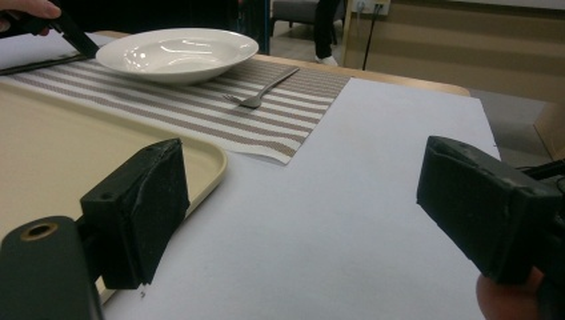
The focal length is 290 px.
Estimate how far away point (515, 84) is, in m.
1.33
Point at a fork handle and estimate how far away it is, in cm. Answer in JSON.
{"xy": [291, 71], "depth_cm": 43.6}
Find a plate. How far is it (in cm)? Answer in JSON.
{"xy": [171, 56], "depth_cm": 45.2}
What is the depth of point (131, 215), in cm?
6.7
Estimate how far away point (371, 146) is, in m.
0.28
